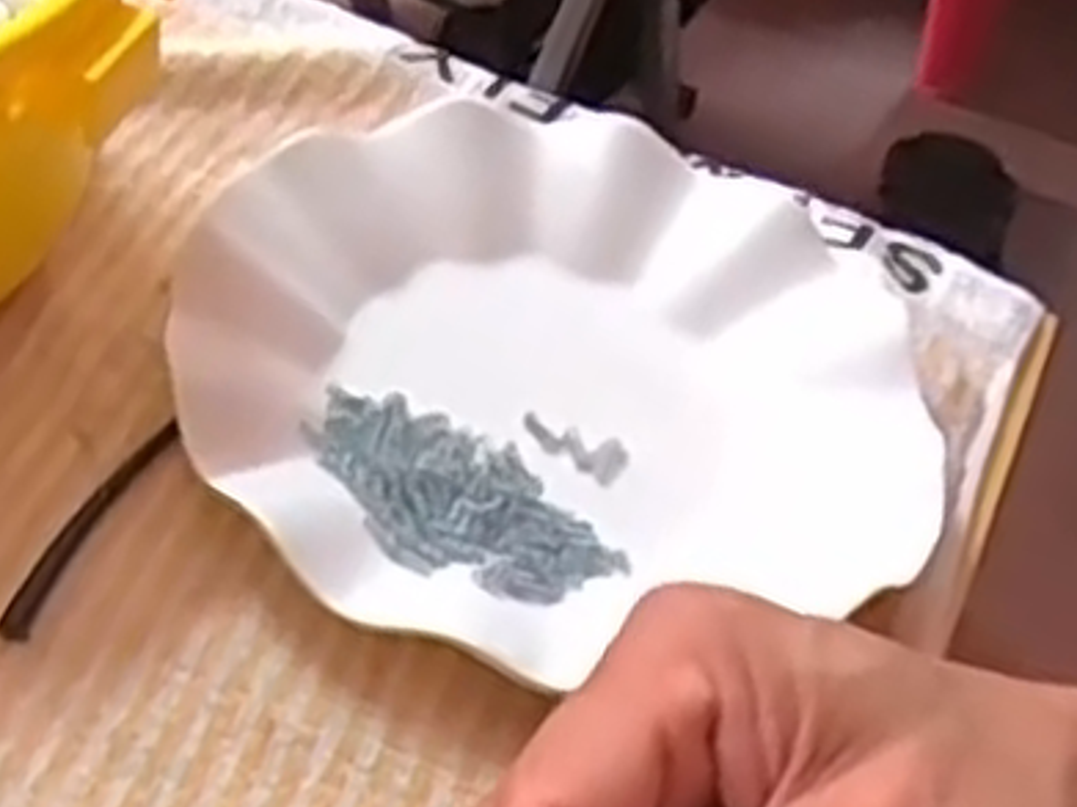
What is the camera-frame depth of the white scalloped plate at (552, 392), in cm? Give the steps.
Edges: (177, 421), (936, 426)
Real size across the line of sight ≈ 19.2 cm
Apparent size = √((936 − 177)² + (426 − 421)²) = 759 px
Focal length ≈ 1730 px
Distance from the camera = focal length × real size ÷ apparent size = 1730 × 19.2 ÷ 759 = 43.8 cm
